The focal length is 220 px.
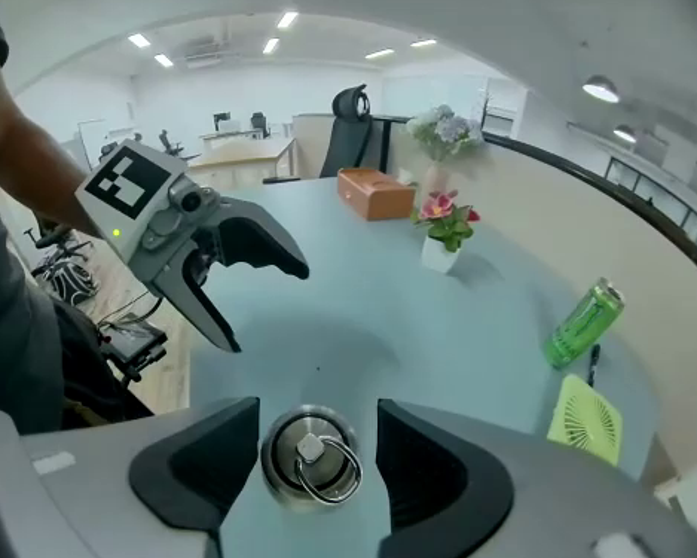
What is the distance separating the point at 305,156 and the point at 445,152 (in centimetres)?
165.3

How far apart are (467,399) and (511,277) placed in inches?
13.96

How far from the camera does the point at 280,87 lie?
4.18 metres

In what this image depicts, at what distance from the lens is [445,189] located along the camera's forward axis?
2.606 ft

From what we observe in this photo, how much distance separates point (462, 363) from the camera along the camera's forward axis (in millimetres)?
301

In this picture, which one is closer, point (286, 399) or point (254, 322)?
point (286, 399)

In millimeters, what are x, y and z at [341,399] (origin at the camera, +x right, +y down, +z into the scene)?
(-6, 145, 248)

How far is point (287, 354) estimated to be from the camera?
284 mm

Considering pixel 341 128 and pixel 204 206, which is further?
pixel 341 128

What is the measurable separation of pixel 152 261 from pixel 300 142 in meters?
2.32

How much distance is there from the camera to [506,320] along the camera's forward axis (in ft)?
1.22

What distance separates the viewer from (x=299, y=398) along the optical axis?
24.2cm

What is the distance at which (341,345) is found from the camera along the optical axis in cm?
30.5

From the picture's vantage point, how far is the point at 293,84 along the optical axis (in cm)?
420.1

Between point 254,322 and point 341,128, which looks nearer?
point 254,322

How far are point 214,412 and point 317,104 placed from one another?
6.19 m

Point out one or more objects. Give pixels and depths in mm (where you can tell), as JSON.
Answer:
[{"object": "green can", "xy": [581, 323]}, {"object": "lime green fan", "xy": [584, 423]}, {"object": "lid", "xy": [312, 459]}, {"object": "orange box", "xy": [375, 194], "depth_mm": 576}]

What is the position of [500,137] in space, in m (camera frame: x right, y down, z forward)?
(0.482, -0.440, 0.582)
